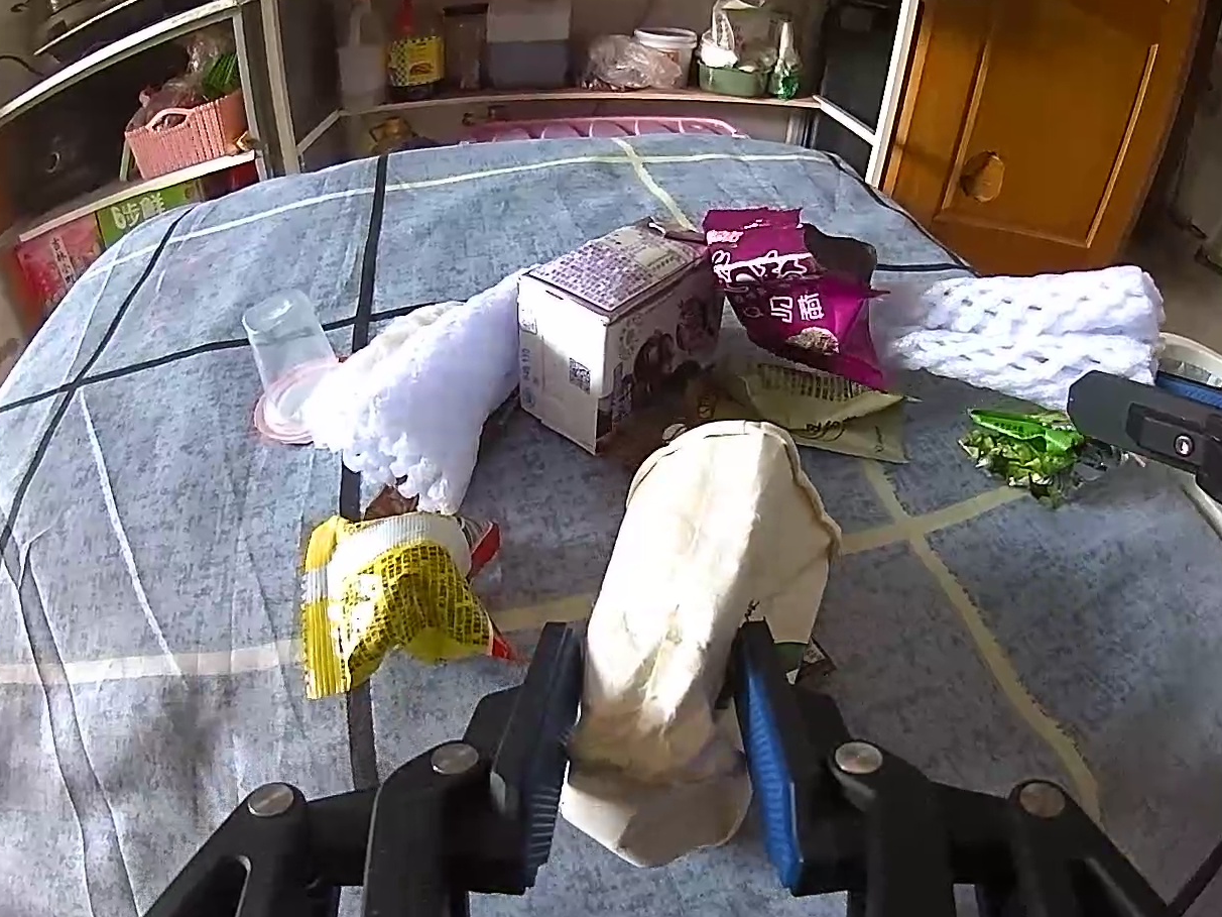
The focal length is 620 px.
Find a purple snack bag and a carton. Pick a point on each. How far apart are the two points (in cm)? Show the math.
Purple snack bag: pixel (803, 299), depth: about 17.6 cm
Carton: pixel (606, 337), depth: about 16.2 cm
Difference in the image plane: about 5.9 cm
Depth difference = 17.6 - 16.2 = 1.4 cm
Total distance = sqrt(difference in the image plane^2 + depth difference^2) = sqrt(5.9^2 + 1.4^2) = 6.1 cm
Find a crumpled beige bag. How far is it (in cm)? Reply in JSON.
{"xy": [718, 539], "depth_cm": 11.0}
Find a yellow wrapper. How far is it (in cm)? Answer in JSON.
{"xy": [385, 610], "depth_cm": 12.3}
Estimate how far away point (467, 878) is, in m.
0.060
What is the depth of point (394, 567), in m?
0.128
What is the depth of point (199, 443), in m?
0.183
